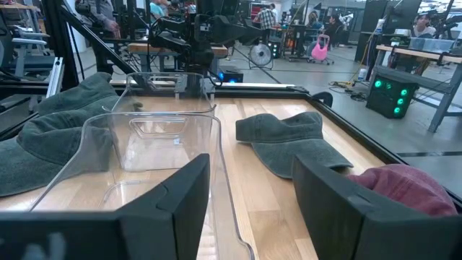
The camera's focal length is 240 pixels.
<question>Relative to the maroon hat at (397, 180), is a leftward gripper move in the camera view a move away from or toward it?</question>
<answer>away from</answer>
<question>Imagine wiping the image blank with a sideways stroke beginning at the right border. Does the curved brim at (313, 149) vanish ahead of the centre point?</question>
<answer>yes</answer>
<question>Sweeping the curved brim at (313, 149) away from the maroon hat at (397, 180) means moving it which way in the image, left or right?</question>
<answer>left</answer>
